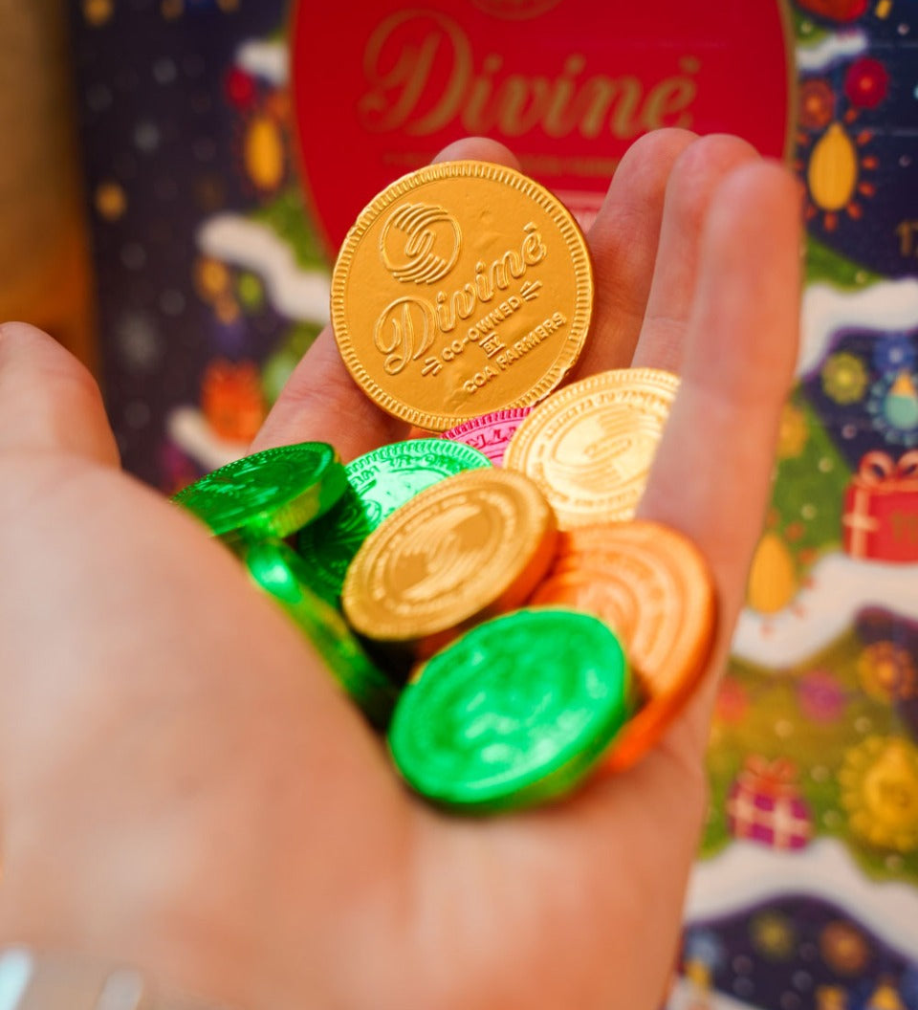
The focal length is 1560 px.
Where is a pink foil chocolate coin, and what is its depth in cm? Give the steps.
Pixel: (489, 431)
Edge pixels: (442, 437), (532, 408)
Apparent span = sqrt((532 - 442)^2 + (437 - 408)^2) = 95 px
Real span ≈ 1.3 cm
Depth = focal length * real span / apparent span = 1560 * 1.3 / 95 = 21.3 cm
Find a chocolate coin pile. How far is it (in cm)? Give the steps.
Pixel: (478, 510)
Edge pixels: (427, 172), (528, 803)
Apparent span = sqrt((528 - 427)^2 + (803 - 172)^2) = 639 px
Real span ≈ 7.8 cm
Depth = focal length * real span / apparent span = 1560 * 7.8 / 639 = 19.0 cm
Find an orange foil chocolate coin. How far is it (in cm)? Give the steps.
Pixel: (461, 293)
Edge pixels: (367, 394), (552, 196)
Apparent span = sqrt((552 - 367)^2 + (394 - 196)^2) = 271 px
Real span ≈ 4.0 cm
Depth = focal length * real span / apparent span = 1560 * 4.0 / 271 = 23.0 cm
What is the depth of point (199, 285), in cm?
31.7
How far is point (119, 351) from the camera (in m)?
0.33
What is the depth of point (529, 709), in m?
0.16
